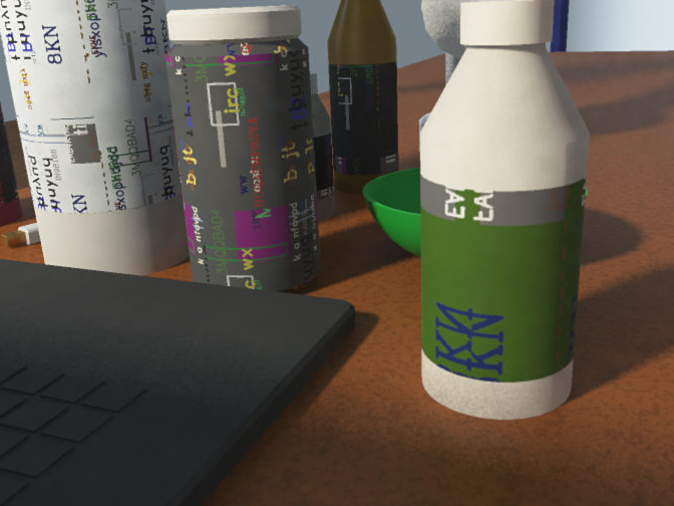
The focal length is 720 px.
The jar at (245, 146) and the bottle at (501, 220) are 148 mm apart.
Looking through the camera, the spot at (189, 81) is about 331 mm away.
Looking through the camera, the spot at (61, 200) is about 391 mm away.
